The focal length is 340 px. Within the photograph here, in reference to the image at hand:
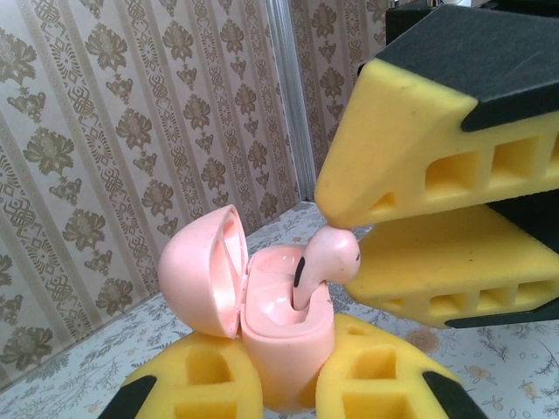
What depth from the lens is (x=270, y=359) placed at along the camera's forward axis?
0.066 m

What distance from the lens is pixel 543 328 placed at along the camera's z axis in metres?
0.404

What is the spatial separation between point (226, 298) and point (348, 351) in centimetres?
2.8

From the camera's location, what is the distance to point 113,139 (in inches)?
23.17

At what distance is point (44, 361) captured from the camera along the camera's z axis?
1.777ft

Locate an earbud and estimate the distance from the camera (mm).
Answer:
(336, 253), 78 mm

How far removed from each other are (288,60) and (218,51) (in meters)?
0.197

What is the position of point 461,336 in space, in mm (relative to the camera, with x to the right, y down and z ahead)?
(221, 156, 416)

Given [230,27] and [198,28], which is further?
[230,27]

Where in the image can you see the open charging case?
(279, 324)

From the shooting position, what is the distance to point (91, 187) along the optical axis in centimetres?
56.9

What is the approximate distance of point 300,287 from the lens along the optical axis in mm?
80

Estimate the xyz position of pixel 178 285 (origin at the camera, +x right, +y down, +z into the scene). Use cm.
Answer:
(-2.0, 1.5, 6.7)

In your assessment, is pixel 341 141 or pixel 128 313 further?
pixel 128 313

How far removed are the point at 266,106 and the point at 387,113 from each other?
0.819 meters

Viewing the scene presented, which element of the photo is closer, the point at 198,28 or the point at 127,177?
the point at 127,177

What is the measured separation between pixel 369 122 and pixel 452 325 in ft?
0.230

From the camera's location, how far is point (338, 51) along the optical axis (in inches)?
30.52

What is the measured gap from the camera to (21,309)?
513 millimetres
